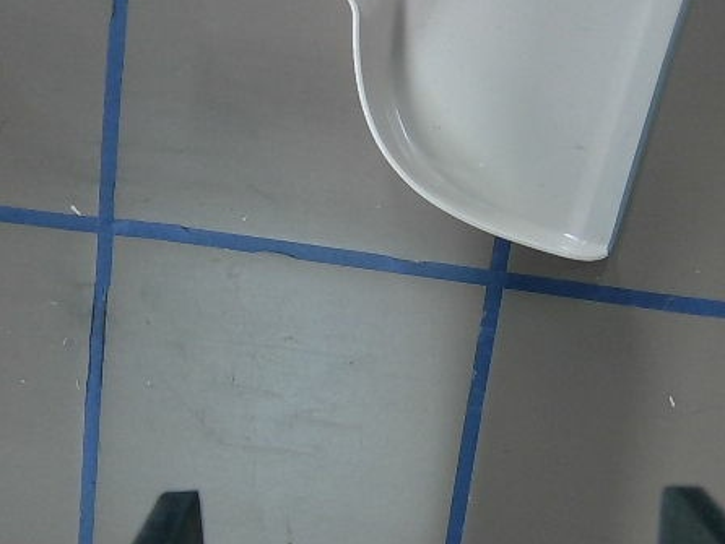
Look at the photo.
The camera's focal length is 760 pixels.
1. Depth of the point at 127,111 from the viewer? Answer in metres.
0.459 metres
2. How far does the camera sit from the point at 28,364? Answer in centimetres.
48.8 centimetres
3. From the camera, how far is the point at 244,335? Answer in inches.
18.4 inches
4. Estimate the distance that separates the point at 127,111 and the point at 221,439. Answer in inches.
8.2 inches
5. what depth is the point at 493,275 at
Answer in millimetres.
445 millimetres
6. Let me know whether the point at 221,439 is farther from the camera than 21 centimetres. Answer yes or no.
yes
